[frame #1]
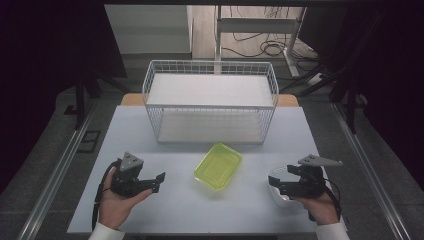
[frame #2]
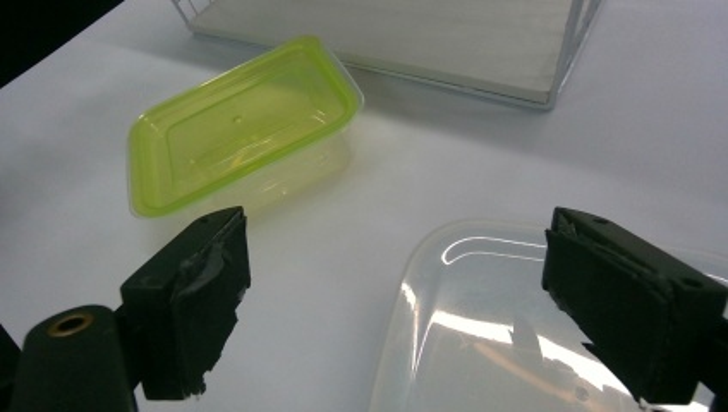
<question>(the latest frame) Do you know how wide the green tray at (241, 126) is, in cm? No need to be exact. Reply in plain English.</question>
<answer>The true width of the green tray at (241, 126) is 10 cm.</answer>
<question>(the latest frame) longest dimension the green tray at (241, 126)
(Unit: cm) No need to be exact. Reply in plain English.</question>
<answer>The longest measurement of the green tray at (241, 126) is around 16 cm.</answer>
